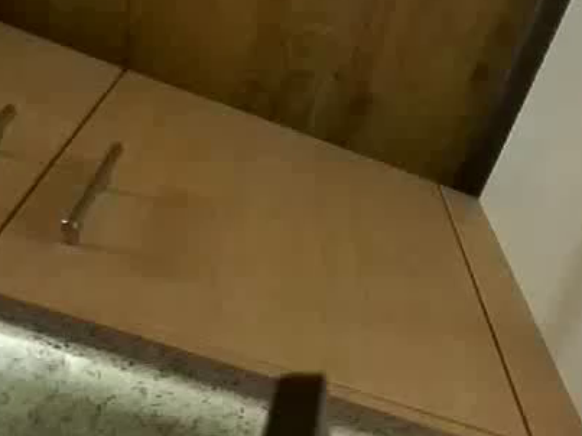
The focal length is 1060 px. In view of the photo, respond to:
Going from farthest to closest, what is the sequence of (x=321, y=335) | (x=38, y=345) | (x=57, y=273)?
(x=321, y=335) → (x=57, y=273) → (x=38, y=345)

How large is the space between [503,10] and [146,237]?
728 millimetres

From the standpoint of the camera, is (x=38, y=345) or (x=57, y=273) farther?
(x=57, y=273)

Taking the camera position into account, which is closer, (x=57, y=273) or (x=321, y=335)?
(x=57, y=273)

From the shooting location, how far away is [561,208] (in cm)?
106.7

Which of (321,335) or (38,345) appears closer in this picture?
(38,345)

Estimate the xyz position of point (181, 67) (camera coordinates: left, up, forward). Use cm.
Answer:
(13.8, 19.4, 143.4)

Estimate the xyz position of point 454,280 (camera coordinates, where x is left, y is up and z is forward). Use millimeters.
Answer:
(-162, -62, 1040)

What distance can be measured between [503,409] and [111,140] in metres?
0.477

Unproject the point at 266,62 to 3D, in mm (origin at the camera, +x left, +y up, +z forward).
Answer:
(28, 202, 1429)

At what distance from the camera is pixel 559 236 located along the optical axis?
3.395ft

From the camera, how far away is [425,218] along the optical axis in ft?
3.972

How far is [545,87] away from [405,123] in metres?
0.234

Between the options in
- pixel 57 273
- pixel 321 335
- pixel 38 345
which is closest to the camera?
pixel 38 345

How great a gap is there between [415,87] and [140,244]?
68.1 cm

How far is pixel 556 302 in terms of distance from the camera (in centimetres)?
97.6

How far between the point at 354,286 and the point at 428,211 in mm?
341

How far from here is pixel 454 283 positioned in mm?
1030

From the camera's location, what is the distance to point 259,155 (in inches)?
47.26

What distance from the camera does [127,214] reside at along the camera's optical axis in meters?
0.897

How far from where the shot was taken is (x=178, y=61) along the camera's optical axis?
143.1 centimetres

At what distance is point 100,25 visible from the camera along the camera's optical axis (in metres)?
1.418

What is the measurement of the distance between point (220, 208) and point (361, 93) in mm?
498
